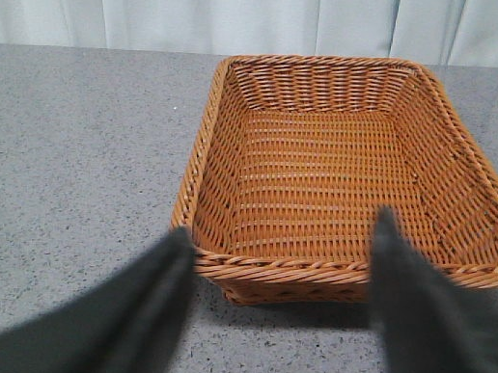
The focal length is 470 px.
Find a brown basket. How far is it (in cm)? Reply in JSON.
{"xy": [309, 143], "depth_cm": 50.6}
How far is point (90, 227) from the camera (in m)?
0.394
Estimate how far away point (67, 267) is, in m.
0.357
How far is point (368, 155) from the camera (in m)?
0.491
